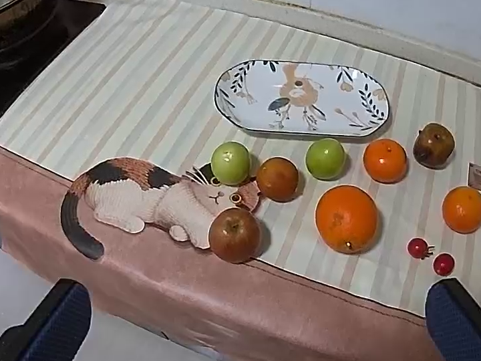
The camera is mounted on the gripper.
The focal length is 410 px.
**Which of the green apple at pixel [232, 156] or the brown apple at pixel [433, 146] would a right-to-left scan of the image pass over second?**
the green apple

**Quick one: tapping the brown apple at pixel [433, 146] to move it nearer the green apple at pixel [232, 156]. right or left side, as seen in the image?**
right

